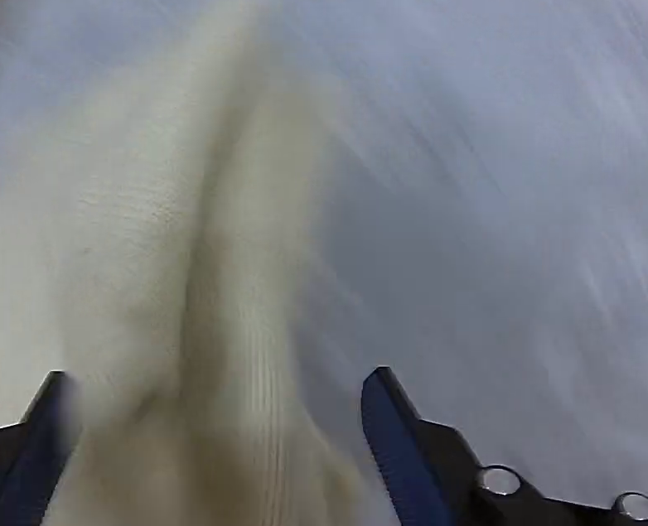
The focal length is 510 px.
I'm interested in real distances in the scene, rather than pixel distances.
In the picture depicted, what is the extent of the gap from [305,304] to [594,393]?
162mm

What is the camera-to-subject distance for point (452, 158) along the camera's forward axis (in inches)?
11.71

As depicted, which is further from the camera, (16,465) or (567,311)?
(567,311)

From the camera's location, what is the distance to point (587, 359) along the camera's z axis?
22.1cm

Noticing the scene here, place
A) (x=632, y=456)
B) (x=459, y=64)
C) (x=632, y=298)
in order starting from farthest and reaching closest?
(x=459, y=64) → (x=632, y=298) → (x=632, y=456)

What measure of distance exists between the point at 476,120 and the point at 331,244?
12.0 cm

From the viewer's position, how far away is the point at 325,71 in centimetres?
37.2

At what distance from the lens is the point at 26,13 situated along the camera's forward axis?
0.761m

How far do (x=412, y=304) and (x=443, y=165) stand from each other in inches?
3.47

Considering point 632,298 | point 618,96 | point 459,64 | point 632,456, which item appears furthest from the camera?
point 459,64

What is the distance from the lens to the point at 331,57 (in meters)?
0.378

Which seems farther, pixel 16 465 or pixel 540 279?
pixel 540 279

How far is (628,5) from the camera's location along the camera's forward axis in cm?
29.7

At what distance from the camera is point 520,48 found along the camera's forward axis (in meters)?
0.315

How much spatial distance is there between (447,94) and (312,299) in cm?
16.1

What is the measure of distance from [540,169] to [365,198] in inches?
4.20

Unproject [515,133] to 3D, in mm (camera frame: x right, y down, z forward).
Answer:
(118, -75, 288)

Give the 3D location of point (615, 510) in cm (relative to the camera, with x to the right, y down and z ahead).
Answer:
(5.5, 4.3, 7.4)

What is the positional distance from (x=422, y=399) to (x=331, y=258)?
97 mm

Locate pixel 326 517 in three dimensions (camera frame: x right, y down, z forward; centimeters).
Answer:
(0.6, 12.1, 22.6)

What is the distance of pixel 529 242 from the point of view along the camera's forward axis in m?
0.257

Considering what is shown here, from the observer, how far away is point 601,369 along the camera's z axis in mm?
216

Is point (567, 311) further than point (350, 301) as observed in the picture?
No
